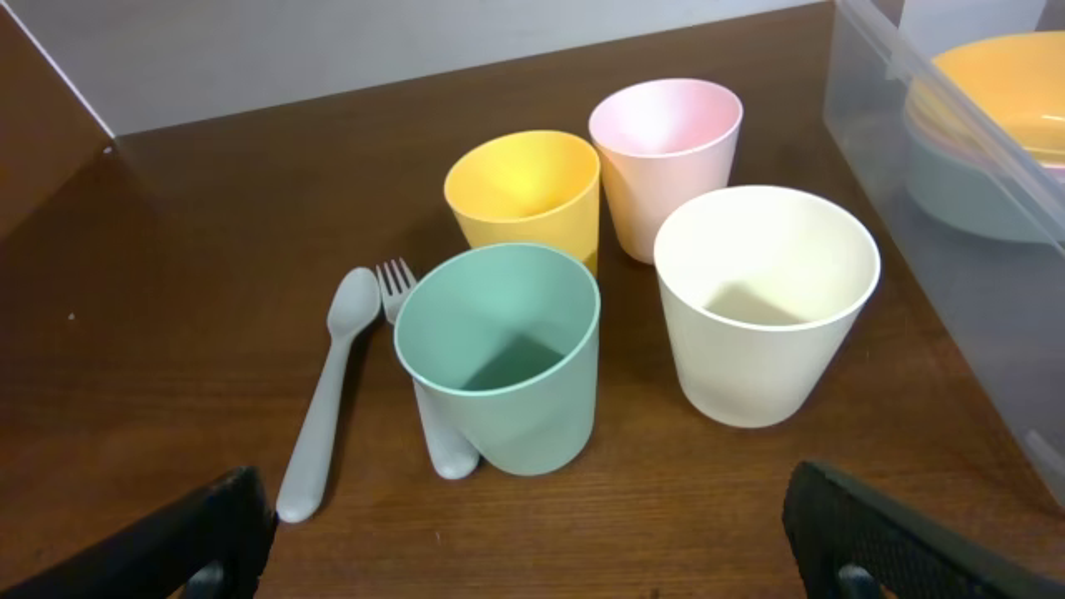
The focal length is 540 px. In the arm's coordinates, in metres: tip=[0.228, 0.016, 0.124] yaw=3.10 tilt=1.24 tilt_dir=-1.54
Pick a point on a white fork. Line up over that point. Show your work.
White fork: pixel (453, 455)
Spot straight below the gripper: below the image
Gap right in the image: about -0.062 m
Gap up in the image: about 0.082 m
Image right, in the arm's axes = (cos(yaw), sin(yaw)) = (cos(3.10), sin(3.10)) = (-0.999, 0.042)
Image up, in the arm's axes = (-sin(yaw), cos(yaw)) = (-0.042, -0.999)
Move = gap right * image right + gap up * image up = -0.062 * (-0.999, 0.042) + 0.082 * (-0.042, -0.999) = (0.058, -0.085) m
New position = tip + move = (0.228, 0.016) + (0.058, -0.085) = (0.286, -0.069) m
Length of the move = sqrt(0.058^2 + (-0.085)^2) = 0.103 m
Lined up already (within 0.02 m)? 0.103 >= 0.02, so no
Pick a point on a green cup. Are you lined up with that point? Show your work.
Green cup: pixel (496, 325)
Spot straight below the gripper: below the image
Gap right in the image: about -0.034 m
Gap up in the image: about 0.126 m
Image right, in the arm's axes = (cos(yaw), sin(yaw)) = (cos(3.10), sin(3.10)) = (-0.999, 0.042)
Image up, in the arm's axes = (-sin(yaw), cos(yaw)) = (-0.042, -0.999)
Move = gap right * image right + gap up * image up = -0.034 * (-0.999, 0.042) + 0.126 * (-0.042, -0.999) = (0.029, -0.127) m
New position = tip + move = (0.228, 0.016) + (0.029, -0.127) = (0.257, -0.111) m
Length of the move = sqrt(0.029^2 + (-0.127)^2) = 0.130 m
Lined up (within 0.02 m)? 0.130 >= 0.02, so no
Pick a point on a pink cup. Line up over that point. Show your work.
Pink cup: pixel (663, 125)
Spot straight below the gripper: below the image
Gap right in the image: about 0.061 m
Gap up in the image: about 0.248 m
Image right, in the arm's axes = (cos(yaw), sin(yaw)) = (cos(3.10), sin(3.10)) = (-0.999, 0.042)
Image up, in the arm's axes = (-sin(yaw), cos(yaw)) = (-0.042, -0.999)
Move = gap right * image right + gap up * image up = 0.061 * (-0.999, 0.042) + 0.248 * (-0.042, -0.999) = (-0.071, -0.245) m
New position = tip + move = (0.228, 0.016) + (-0.071, -0.245) = (0.157, -0.229) m
Length of the move = sqrt((-0.071)^2 + (-0.245)^2) = 0.255 m
Lined up already (within 0.02 m)? 0.255 >= 0.02, so no
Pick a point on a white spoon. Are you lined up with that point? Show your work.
White spoon: pixel (356, 301)
Spot straight below the gripper: below the image
Gap right in the image: about -0.135 m
Gap up in the image: about 0.190 m
Image right, in the arm's axes = (cos(yaw), sin(yaw)) = (cos(3.10), sin(3.10)) = (-0.999, 0.042)
Image up, in the arm's axes = (-sin(yaw), cos(yaw)) = (-0.042, -0.999)
Move = gap right * image right + gap up * image up = -0.135 * (-0.999, 0.042) + 0.190 * (-0.042, -0.999) = (0.127, -0.195) m
New position = tip + move = (0.228, 0.016) + (0.127, -0.195) = (0.355, -0.179) m
Length of the move = sqrt(0.127^2 + (-0.195)^2) = 0.233 m
Lined up (within 0.02 m)? 0.233 >= 0.02, so no
